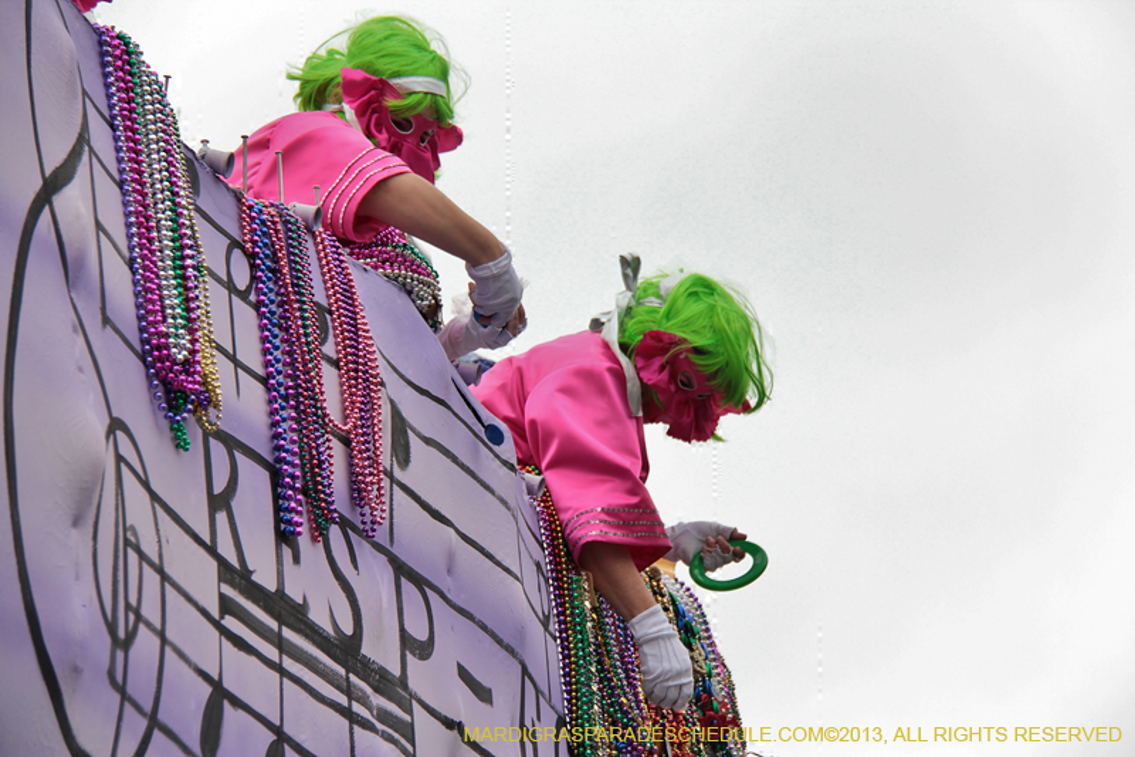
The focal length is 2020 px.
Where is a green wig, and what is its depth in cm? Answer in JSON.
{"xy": [380, 63], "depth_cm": 274.6}
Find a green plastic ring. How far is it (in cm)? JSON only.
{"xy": [732, 581], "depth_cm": 304.3}
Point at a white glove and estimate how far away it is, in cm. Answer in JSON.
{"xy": [663, 661], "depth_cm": 271.0}
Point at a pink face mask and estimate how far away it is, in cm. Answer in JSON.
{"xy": [393, 131], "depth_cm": 273.3}
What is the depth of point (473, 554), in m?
2.420
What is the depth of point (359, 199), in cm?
242.4
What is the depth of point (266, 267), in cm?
214.3
